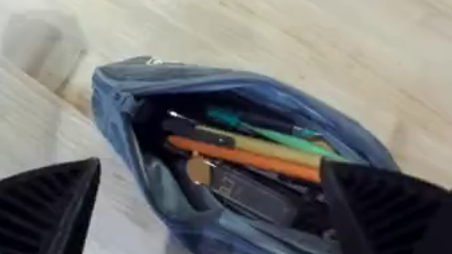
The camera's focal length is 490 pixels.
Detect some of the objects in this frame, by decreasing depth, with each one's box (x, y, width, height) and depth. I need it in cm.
1. green pen: [207, 108, 138, 54]; 33.8 cm
2. green pen: [209, 107, 111, 33]; 33.5 cm
3. yellow pencil: [195, 126, 126, 42]; 33.2 cm
4. orange pen: [167, 135, 153, 48]; 33.0 cm

